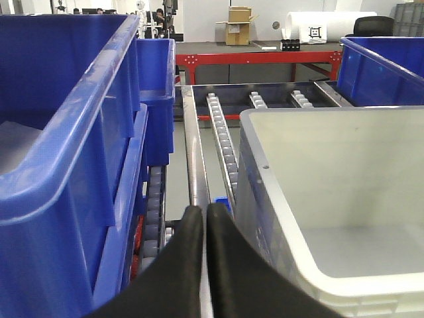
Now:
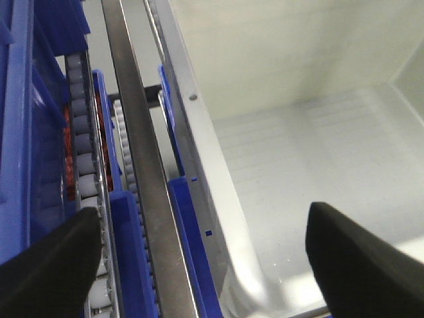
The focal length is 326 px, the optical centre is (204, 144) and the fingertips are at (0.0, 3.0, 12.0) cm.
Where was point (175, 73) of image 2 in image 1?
[253, 153]
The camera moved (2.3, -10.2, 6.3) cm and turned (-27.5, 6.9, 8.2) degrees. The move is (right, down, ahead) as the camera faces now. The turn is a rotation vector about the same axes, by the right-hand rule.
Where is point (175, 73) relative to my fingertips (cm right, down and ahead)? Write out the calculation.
In image 1: (253, 153)
Lens distortion: small
With the camera's turn undone = (253, 153) rotated by (27.5, -6.9, -8.2) degrees = (205, -18)
Parallax in y = -18 − 73 = -91 px
Pixels from centre = -18 − 144 = -162 px
Depth = (focal length × move down − pixels from centre × move ahead) ÷ parallax = (326 × (-10.2) − (-162) × 6.3) ÷ (-91) = (-3325.2 − (-1020.6)) ÷ (-91) = -2304.6 ÷ (-91) = 25.3 cm
Right of the camera = (x − centre x) × depth ÷ focal length = (175 − 204) × 25.3 ÷ 326 = -2.3 cm
Down from the camera = (y − centre y) × depth ÷ focal length = (73 − 144) × 25.3 ÷ 326 = -5.5 cm
Offset = (right, down, depth) − fingertips = (-2.3, -5.5, 25.3) − (0.0, 3.0, 12.0) = (-2.3, -8.5, 13.3) cm
Between the fingers? no
